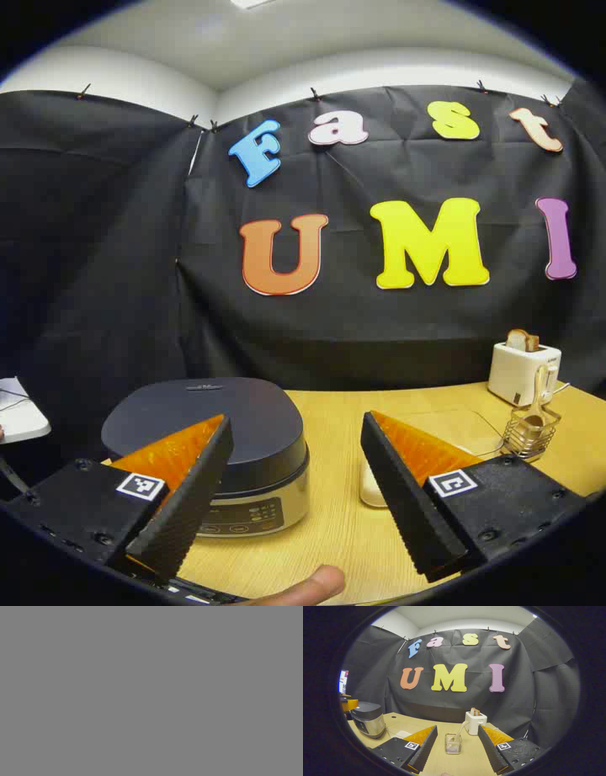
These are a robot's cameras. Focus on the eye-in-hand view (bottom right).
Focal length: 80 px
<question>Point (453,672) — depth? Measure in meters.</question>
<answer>0.783</answer>
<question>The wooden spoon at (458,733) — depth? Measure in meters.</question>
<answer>0.351</answer>
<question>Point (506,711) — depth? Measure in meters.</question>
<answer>0.655</answer>
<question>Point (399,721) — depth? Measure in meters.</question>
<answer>0.597</answer>
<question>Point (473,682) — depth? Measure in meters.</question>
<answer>0.732</answer>
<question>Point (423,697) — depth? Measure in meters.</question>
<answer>0.793</answer>
